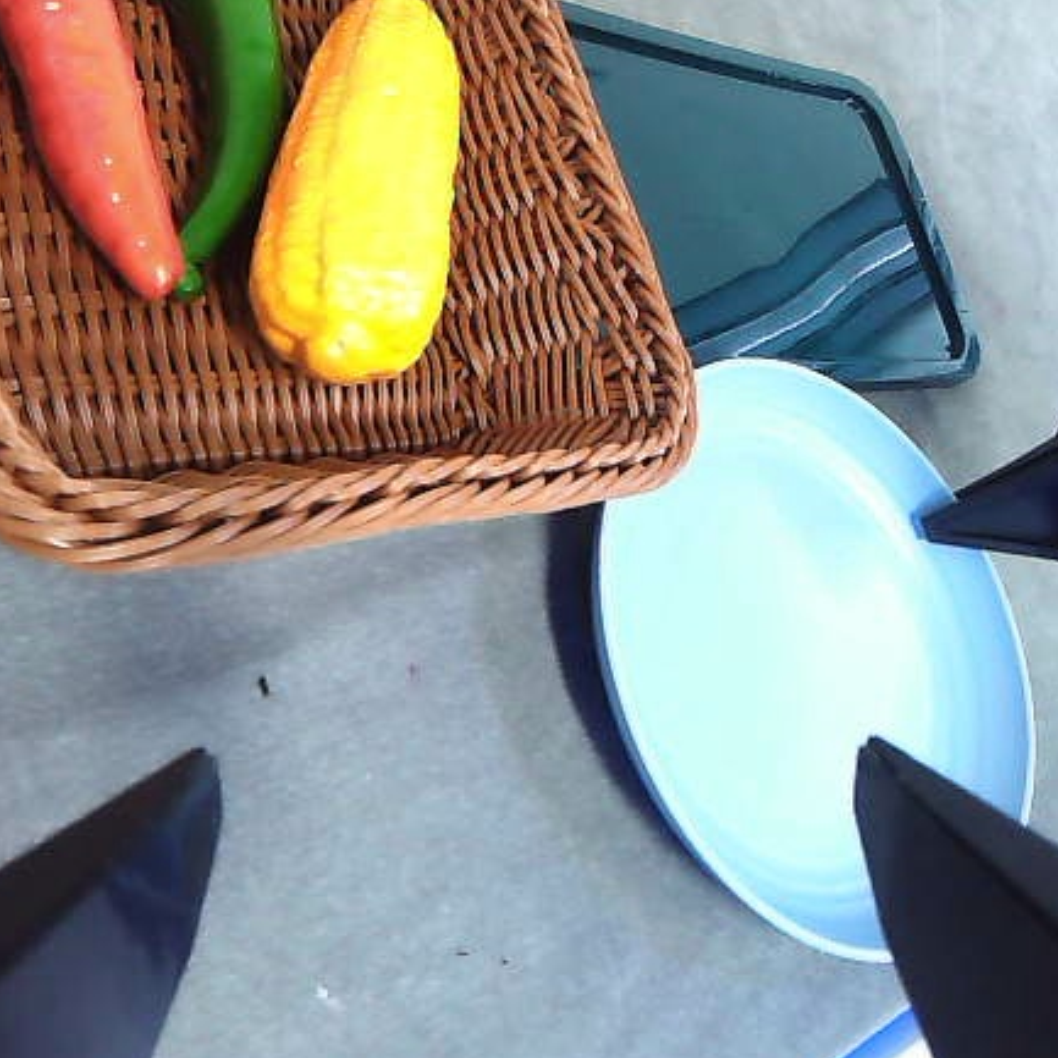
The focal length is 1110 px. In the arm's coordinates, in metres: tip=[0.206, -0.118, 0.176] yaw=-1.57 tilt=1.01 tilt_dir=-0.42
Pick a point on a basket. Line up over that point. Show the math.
Basket: at (282, 443)
Where the gripper would land: (142, 966)
Offset right in the image ≈ 0.008 m
Offset up in the image ≈ 0.127 m
Image right, in the arm's axes = (cos(yaw), sin(yaw)) = (cos(-1.57), sin(-1.57)) = (0.001, -1.000)
Image up, in the arm's axes = (-sin(yaw), cos(yaw)) = (1.000, 0.001)
Move = offset right · image right + offset up · image up = 0.008 · (0.001, -1.000) + 0.127 · (1.000, 0.001) = (0.127, -0.008) m
New position = tip + move = (0.206, -0.118) + (0.127, -0.008) = (0.333, -0.126) m
Length of the move = √(0.127² + (-0.008)²) = 0.127 m
Already lined up (within 0.02 m)? 0.127 ≥ 0.02, so no
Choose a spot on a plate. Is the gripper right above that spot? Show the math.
Plate: at (792, 629)
Where the gripper would land: (142, 966)
Offset right in the image ≈ 0.204 m
Offset up in the image ≈ 0.125 m
Image right, in the arm's axes = (cos(yaw), sin(yaw)) = (cos(-1.57), sin(-1.57)) = (0.001, -1.000)
Image up, in the arm's axes = (-sin(yaw), cos(yaw)) = (1.000, 0.001)
Move = offset right · image right + offset up · image up = 0.204 · (0.001, -1.000) + 0.125 · (1.000, 0.001) = (0.125, -0.204) m
New position = tip + move = (0.206, -0.118) + (0.125, -0.204) = (0.331, -0.322) m
Length of the move = √(0.125² + (-0.204)²) = 0.239 m
Lined up (within 0.02 m)? 0.239 ≥ 0.02, so no
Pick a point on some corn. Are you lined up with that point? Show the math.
Corn: at (357, 177)
Where the gripper would land: (142, 966)
Offset right in the image ≈ 0.001 m
Offset up in the image ≈ 0.172 m
Image right, in the arm's axes = (cos(yaw), sin(yaw)) = (cos(-1.57), sin(-1.57)) = (0.001, -1.000)
Image up, in the arm's axes = (-sin(yaw), cos(yaw)) = (1.000, 0.001)
Move = offset right · image right + offset up · image up = 0.001 · (0.001, -1.000) + 0.172 · (1.000, 0.001) = (0.172, -0.001) m
New position = tip + move = (0.206, -0.118) + (0.172, -0.001) = (0.378, -0.119) m
Length of the move = √(0.172² + (-0.001)²) = 0.172 m
Lined up (within 0.02 m)? 0.172 ≥ 0.02, so no
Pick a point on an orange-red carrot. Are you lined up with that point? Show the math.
Orange-red carrot: at (72, 91)
Where the gripper would land: (142, 966)
Offset right in the image ≈ -0.063 m
Offset up in the image ≈ 0.180 m
Image right, in the arm's axes = (cos(yaw), sin(yaw)) = (cos(-1.57), sin(-1.57)) = (0.001, -1.000)
Image up, in the arm's axes = (-sin(yaw), cos(yaw)) = (1.000, 0.001)
Move = offset right · image right + offset up · image up = -0.063 · (0.001, -1.000) + 0.180 · (1.000, 0.001) = (0.180, 0.063) m
New position = tip + move = (0.206, -0.118) + (0.180, 0.063) = (0.386, -0.055) m
Length of the move = √(0.180² + 0.063²) = 0.191 m
Lined up (within 0.02 m)? 0.191 ≥ 0.02, so no
